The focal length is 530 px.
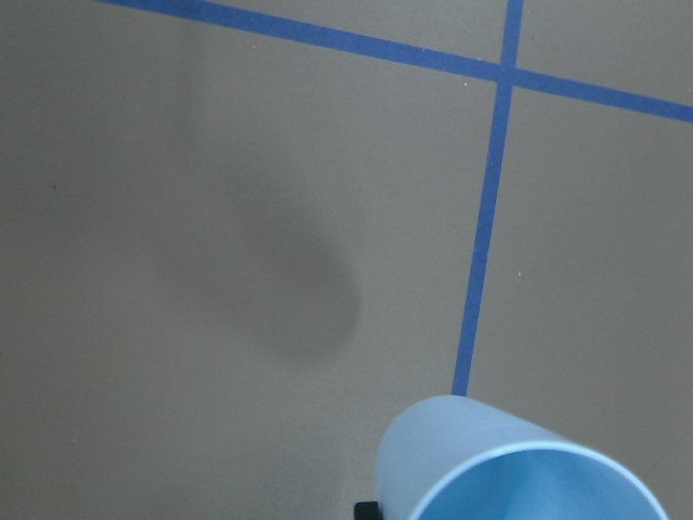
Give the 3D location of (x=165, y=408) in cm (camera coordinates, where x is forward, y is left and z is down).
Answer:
(27.7, 11.9, 7.8)

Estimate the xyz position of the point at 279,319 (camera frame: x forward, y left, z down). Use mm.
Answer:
(286, 61, 32)

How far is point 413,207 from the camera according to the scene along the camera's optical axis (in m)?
0.297

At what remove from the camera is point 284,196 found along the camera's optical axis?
0.915ft

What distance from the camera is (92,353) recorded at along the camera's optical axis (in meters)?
0.265

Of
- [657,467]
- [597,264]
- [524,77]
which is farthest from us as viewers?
[657,467]

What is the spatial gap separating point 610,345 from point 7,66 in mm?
364

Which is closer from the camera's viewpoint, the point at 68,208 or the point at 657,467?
the point at 68,208

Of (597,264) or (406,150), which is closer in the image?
(406,150)

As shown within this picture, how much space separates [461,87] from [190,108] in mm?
145

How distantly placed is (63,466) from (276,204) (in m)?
0.172

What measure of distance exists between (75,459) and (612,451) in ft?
1.056

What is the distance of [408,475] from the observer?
0.184 metres

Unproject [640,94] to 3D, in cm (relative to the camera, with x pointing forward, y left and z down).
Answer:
(32.5, -15.3, -10.2)

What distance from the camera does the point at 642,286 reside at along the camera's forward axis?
13.51 inches

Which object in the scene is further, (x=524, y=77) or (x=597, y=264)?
(x=597, y=264)

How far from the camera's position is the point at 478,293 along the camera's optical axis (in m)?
0.314

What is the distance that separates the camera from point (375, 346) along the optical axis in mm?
302

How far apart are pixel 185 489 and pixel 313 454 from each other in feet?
0.229

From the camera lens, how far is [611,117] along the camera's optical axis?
32.2cm

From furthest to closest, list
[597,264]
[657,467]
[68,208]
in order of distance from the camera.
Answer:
[657,467] → [597,264] → [68,208]

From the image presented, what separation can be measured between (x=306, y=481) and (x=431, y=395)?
86 mm

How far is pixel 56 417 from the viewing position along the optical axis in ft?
0.866
